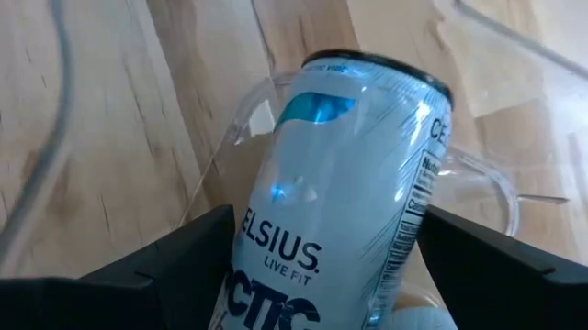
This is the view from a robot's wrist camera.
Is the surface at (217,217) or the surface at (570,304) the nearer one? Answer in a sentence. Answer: I'd say the surface at (570,304).
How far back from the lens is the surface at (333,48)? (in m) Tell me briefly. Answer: Estimated at 0.136 meters.
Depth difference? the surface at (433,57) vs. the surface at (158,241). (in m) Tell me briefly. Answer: About 0.065 meters.
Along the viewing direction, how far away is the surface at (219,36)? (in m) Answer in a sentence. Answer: It's roughly 0.132 meters from the lens.
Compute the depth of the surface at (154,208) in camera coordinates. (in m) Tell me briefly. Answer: Maybe 0.131 meters.
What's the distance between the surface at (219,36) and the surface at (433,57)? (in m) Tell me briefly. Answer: Somewhere around 0.099 meters.
